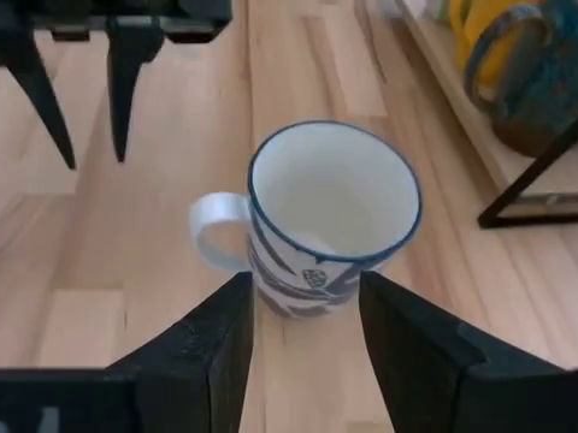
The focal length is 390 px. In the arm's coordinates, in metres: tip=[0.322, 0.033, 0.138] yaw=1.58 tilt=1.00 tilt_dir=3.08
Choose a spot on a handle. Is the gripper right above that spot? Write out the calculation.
Handle: pixel (222, 208)
Going straight down, the gripper lands at: (264, 399)
Gap right in the image ≈ -0.029 m
Gap up in the image ≈ 0.065 m
Image right, in the arm's axes = (cos(yaw), sin(yaw)) = (cos(1.58), sin(1.58)) = (-0.009, 1.000)
Image up, in the arm's axes = (-sin(yaw), cos(yaw)) = (-1.000, -0.009)
Move = gap right × image right + gap up × image up = -0.029 × (-0.009, 1.000) + 0.065 × (-1.000, -0.009) = (-0.065, -0.030) m
Target = tip + move = (0.322, 0.033) + (-0.065, -0.030) = (0.257, 0.003) m
Distance to move = √((-0.065)² + (-0.030)²) = 0.072 m
Lined up (within 0.02 m)? 0.072 ≥ 0.02, so no
